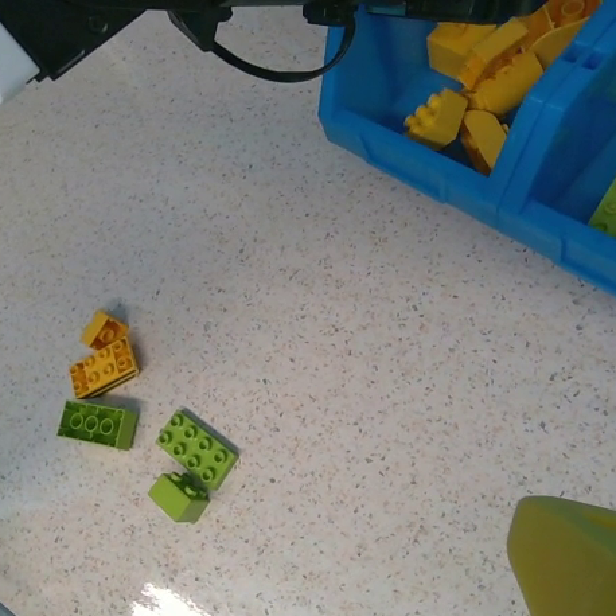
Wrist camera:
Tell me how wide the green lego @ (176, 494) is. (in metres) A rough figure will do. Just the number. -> 0.03
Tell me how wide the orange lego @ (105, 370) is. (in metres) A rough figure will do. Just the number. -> 0.03
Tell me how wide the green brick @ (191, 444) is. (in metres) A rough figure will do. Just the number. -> 0.03
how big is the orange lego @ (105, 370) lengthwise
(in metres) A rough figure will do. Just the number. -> 0.06
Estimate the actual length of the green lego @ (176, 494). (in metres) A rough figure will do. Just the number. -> 0.04
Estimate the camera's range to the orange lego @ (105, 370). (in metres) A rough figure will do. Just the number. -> 0.45
